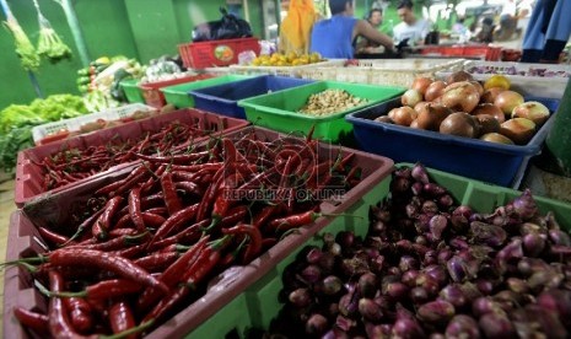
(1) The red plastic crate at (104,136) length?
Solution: ~24.0 in.
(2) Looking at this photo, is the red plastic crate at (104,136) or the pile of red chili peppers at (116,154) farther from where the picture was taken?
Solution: The red plastic crate.
